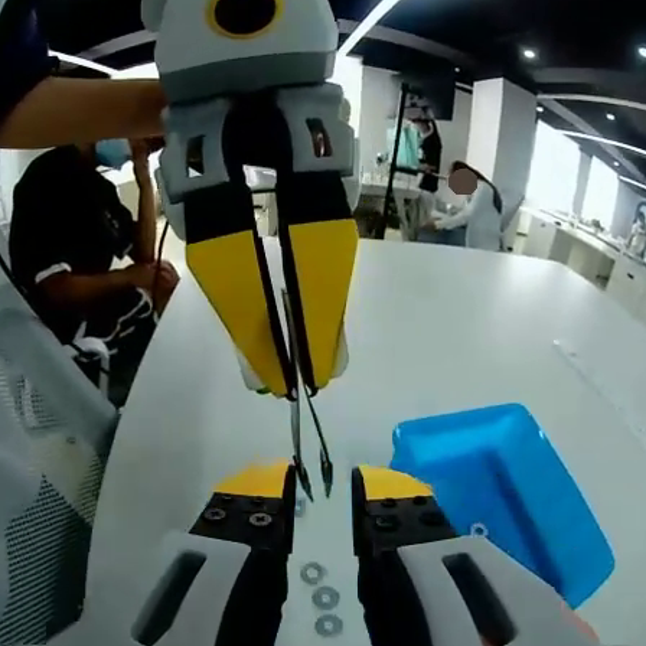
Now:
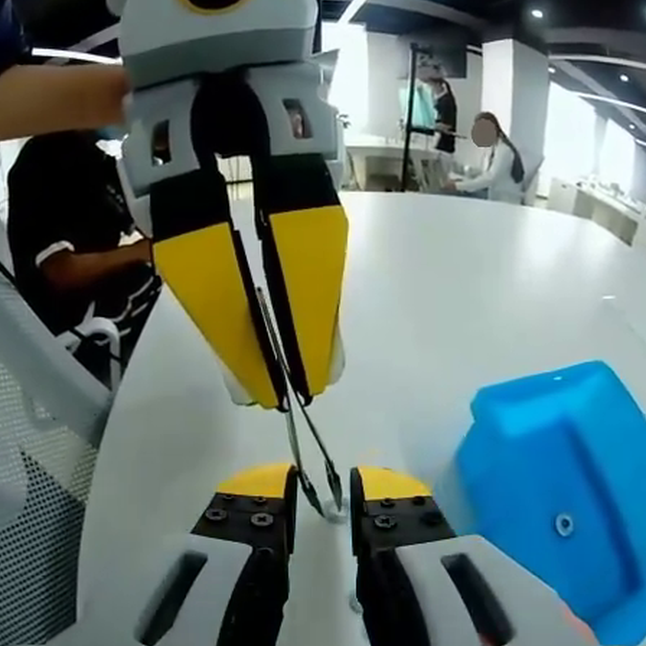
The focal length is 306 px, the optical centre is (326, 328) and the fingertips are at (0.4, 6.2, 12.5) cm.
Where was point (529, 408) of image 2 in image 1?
[448, 440]
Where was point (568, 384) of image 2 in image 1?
[487, 421]
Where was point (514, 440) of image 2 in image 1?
[432, 466]
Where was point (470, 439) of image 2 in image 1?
[393, 463]
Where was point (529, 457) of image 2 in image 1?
[448, 481]
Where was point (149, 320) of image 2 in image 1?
[156, 331]
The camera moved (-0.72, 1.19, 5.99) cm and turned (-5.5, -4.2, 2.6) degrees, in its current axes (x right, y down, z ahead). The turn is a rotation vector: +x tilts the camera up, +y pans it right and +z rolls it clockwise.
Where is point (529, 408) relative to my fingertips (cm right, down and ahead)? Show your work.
Same point in image 1: (448, 440)
Lens distortion: too large to triangulate
Estimated depth ≈ 14.1 cm
Right of the camera ≈ 11.6 cm
Down from the camera ≈ 4.5 cm
Offset = (right, down, depth) - fingertips = (11.6, 4.5, 14.1) - (0.4, 6.2, 12.5) = (11.2, -1.7, 1.6) cm
Between the fingers? no
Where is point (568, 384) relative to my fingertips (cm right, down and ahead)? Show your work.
Same point in image 1: (487, 421)
Lens distortion: too large to triangulate
Estimated depth ≈ 13.9 cm
Right of the camera ≈ 14.6 cm
Down from the camera ≈ 3.3 cm
Offset = (right, down, depth) - fingertips = (14.6, 3.3, 13.9) - (0.4, 6.2, 12.5) = (14.2, -2.9, 1.4) cm
Between the fingers? no
